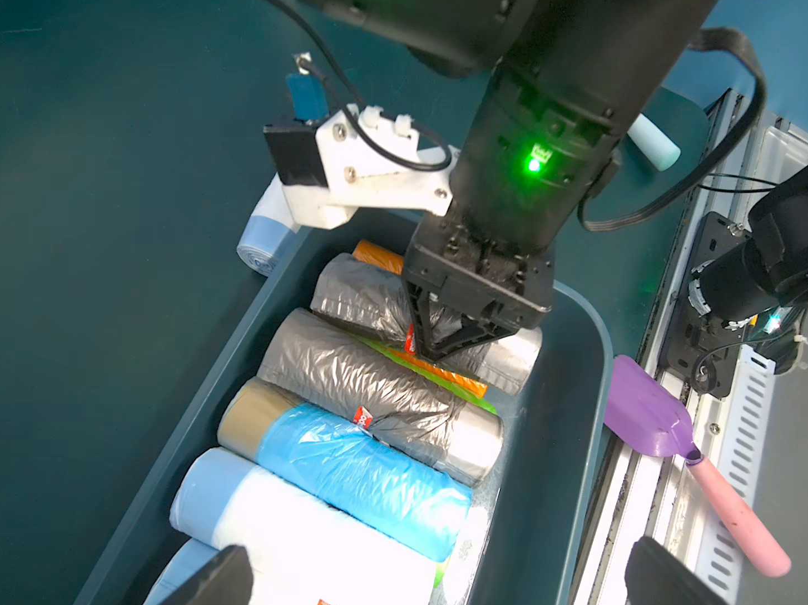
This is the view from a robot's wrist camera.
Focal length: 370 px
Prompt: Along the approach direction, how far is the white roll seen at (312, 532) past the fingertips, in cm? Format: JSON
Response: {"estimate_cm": 8}

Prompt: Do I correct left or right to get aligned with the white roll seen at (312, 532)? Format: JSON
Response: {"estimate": "left"}

